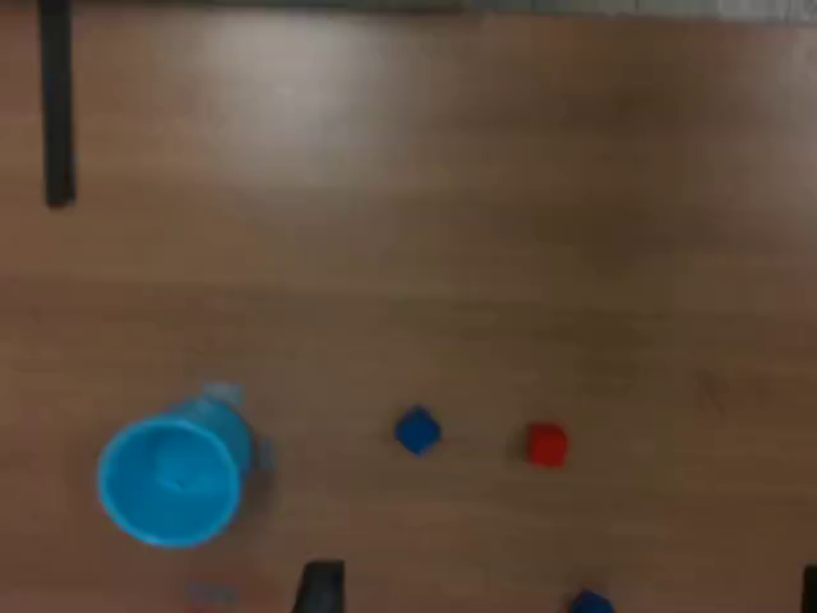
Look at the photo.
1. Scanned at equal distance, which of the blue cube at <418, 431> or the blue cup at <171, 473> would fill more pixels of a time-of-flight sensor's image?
The blue cup.
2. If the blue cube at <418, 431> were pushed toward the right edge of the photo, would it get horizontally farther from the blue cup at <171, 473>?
Yes.
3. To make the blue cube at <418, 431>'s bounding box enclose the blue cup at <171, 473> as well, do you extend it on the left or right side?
Left.
